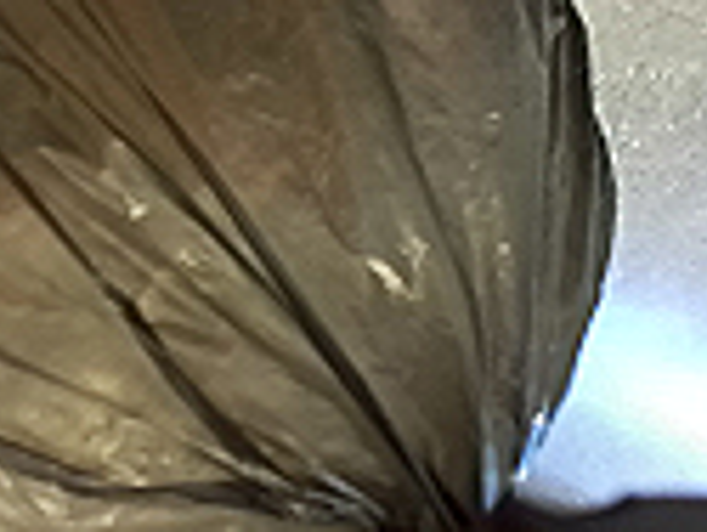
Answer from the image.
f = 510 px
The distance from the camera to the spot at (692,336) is 65.0 centimeters.
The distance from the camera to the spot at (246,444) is 12.3 centimeters.
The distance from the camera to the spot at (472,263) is 13.2 centimeters.
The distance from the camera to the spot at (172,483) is 12.4 centimeters.
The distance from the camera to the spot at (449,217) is 13.3 centimeters.
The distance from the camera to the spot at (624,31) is 51.0 centimeters.
